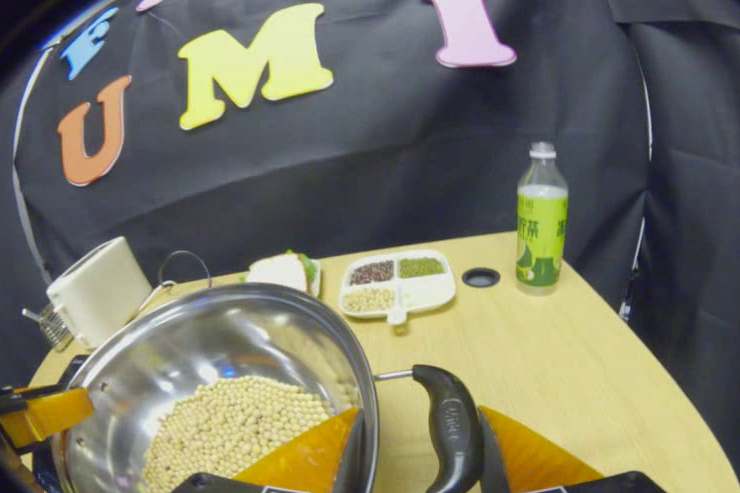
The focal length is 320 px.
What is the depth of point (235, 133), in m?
0.532
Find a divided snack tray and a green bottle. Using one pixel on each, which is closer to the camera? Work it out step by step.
Divided snack tray: pixel (418, 293), depth ≈ 43.8 cm
Green bottle: pixel (543, 186), depth ≈ 33.6 cm
Comparison: 33.6 < 43.8
Closer: green bottle
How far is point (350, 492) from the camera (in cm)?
8.3
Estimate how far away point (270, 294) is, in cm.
22.3
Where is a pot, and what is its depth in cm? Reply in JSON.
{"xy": [249, 328], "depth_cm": 23.3}
